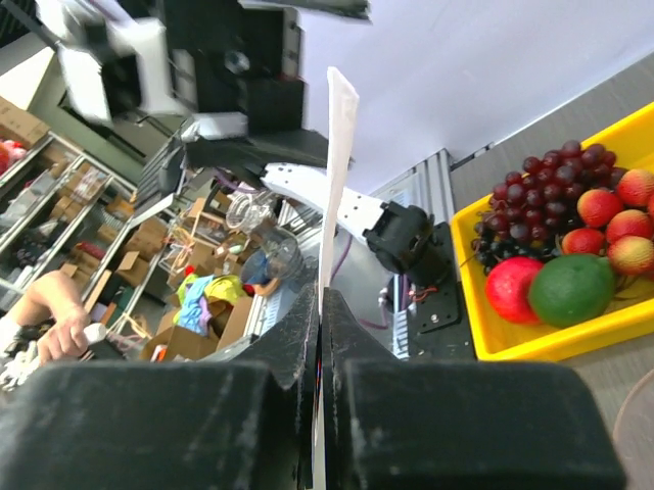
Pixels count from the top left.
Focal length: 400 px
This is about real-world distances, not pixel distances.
Quick check: how far is point (9, 129) from point (255, 38)? -> 429.5 centimetres.
Along the viewing direction, how far away is point (414, 277)? -> 59.7 centimetres.
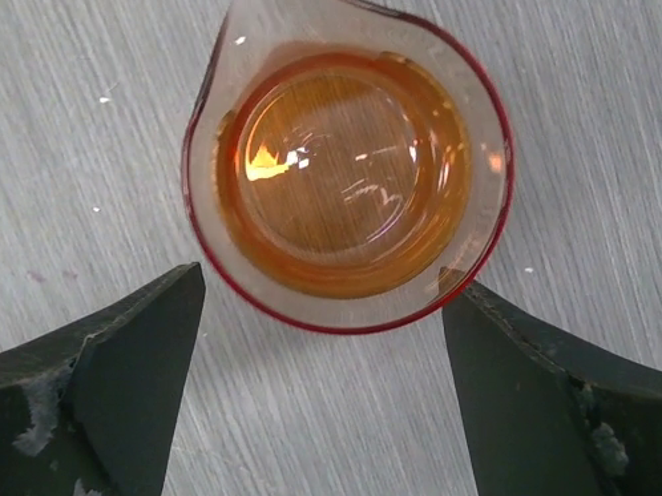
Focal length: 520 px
Quick check: how far is point (621, 486) from point (36, 4)? -> 26.3 centimetres.
Along the viewing direction, how far away is point (621, 486)? -> 6.6 centimetres.
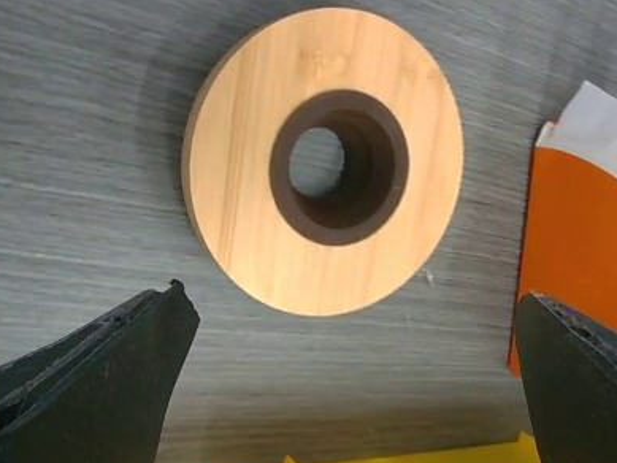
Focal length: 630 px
Quick check: how far is point (481, 365) from point (481, 27)? -> 17.7 centimetres.
Along the viewing direction, how far away is point (481, 365)? -> 33.5 centimetres.
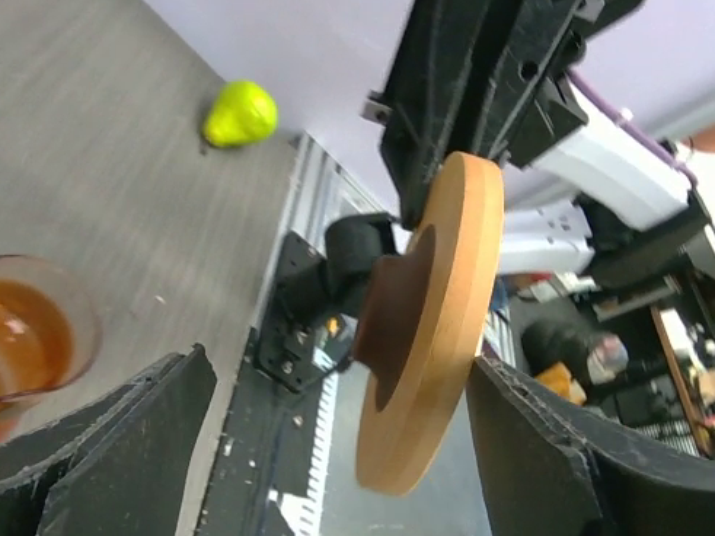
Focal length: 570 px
Quick check: how far is point (24, 57) from point (258, 254)? -> 28.4 centimetres.
Along the viewing direction, how far away is point (306, 64)? -> 76.5 centimetres.
